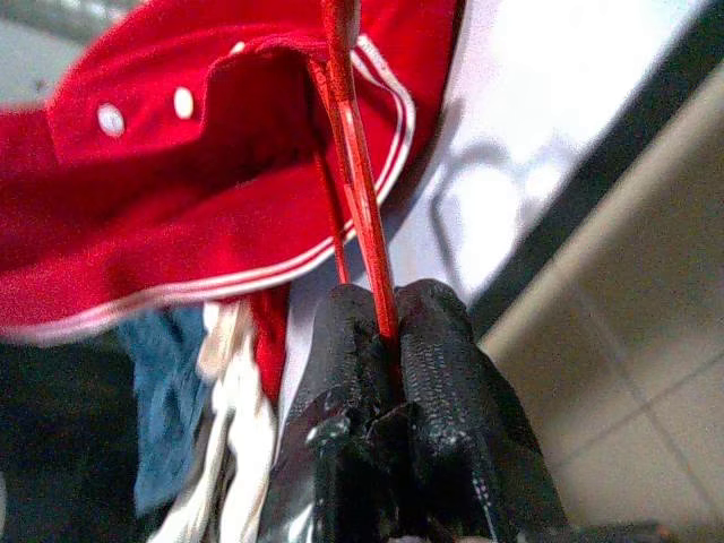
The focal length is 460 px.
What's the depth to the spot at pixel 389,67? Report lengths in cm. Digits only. 18.8
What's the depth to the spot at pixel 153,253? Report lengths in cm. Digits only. 21.3
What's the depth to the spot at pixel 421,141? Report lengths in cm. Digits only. 19.1
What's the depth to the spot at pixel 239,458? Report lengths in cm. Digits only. 33.7
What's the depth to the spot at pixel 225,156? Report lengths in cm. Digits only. 21.6
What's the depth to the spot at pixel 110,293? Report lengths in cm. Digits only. 21.0
